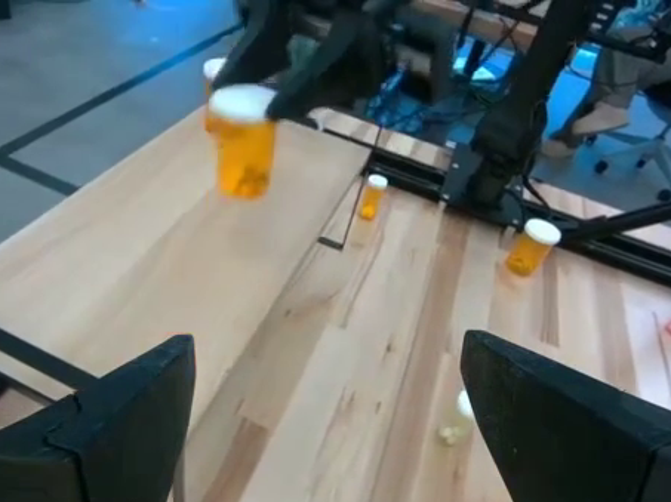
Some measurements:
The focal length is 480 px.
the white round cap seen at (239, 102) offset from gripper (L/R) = 4 centimetres left.
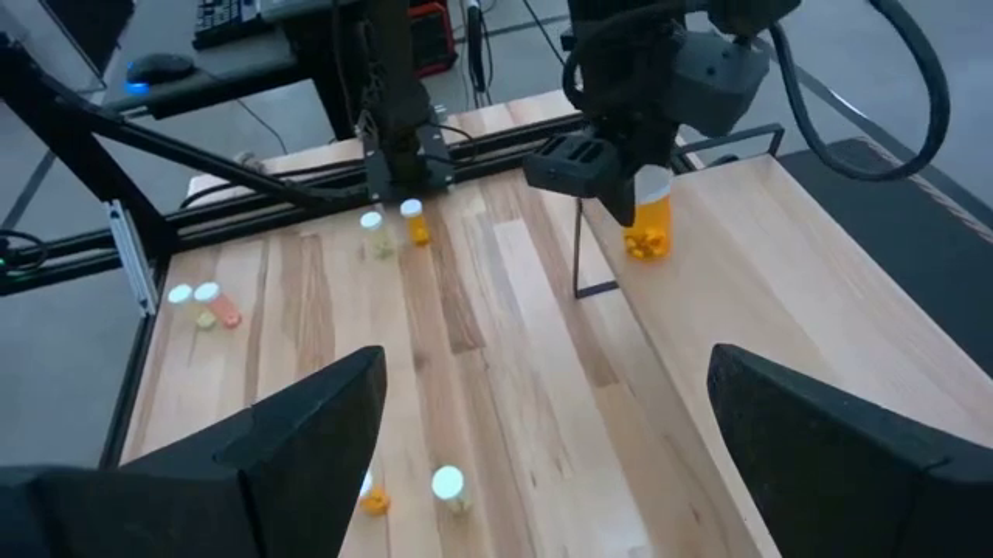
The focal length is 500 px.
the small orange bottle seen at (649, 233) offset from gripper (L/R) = 11 centimetres right.
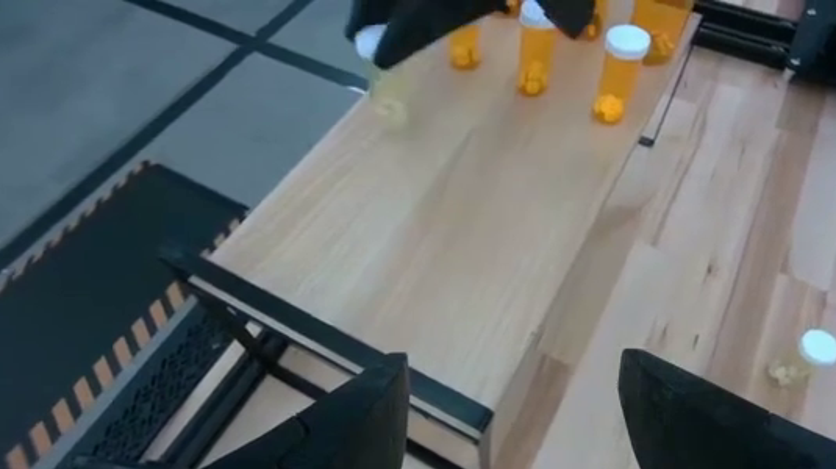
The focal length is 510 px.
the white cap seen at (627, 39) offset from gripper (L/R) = 9 centimetres right.
